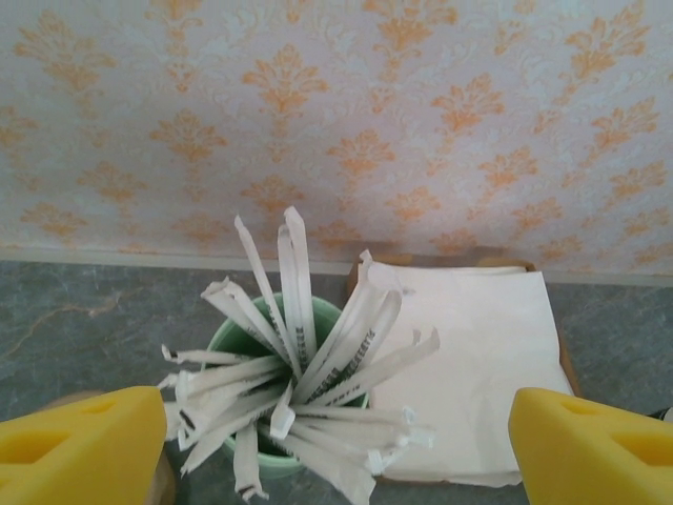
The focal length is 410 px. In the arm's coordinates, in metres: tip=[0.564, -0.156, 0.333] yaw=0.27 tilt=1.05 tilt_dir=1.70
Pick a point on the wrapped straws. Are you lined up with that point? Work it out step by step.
Wrapped straws: at (305, 368)
Where the gripper would land, going straight down: (256, 490)
Offset right in the picture ≈ 0.022 m
Offset up in the picture ≈ 0.072 m
Picture right, in the arm's axes = (cos(yaw), sin(yaw)) = (cos(0.27), sin(0.27)) = (0.964, 0.267)
Picture up, in the arm's axes = (-sin(yaw), cos(yaw)) = (-0.267, 0.964)
Move = offset right * picture right + offset up * picture up = 0.022 * (0.964, 0.267) + 0.072 * (-0.267, 0.964) = (0.002, 0.075) m
Target = tip + move = (0.564, -0.156) + (0.002, 0.075) = (0.566, -0.081) m
Length of the move = sqrt(0.002^2 + 0.075^2) = 0.075 m
Lined up (within 0.02 m)? 0.075 >= 0.02, so no
